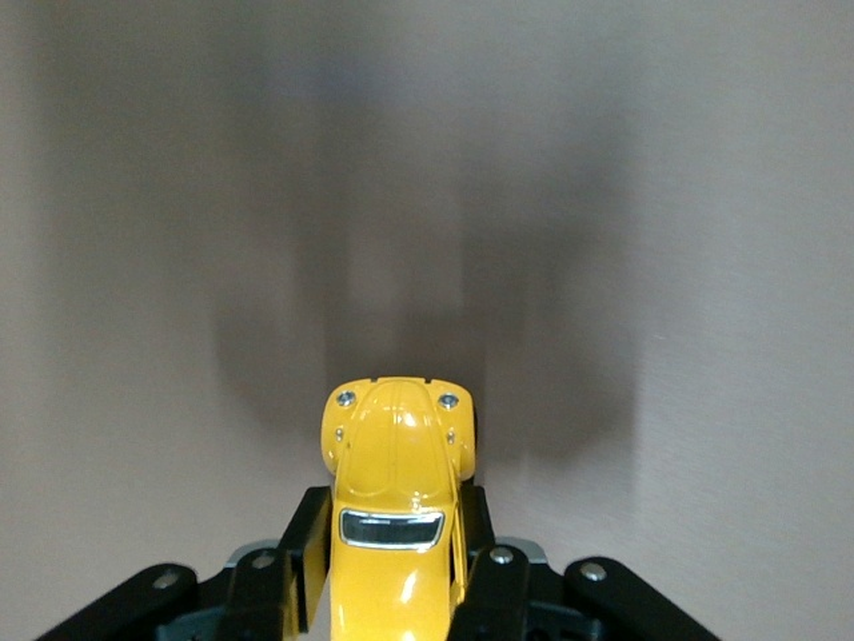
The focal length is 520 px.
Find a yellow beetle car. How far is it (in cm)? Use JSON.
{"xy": [395, 434], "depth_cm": 13.8}
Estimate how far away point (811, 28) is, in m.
0.14
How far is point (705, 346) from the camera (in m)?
0.15
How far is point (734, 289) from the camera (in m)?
0.15
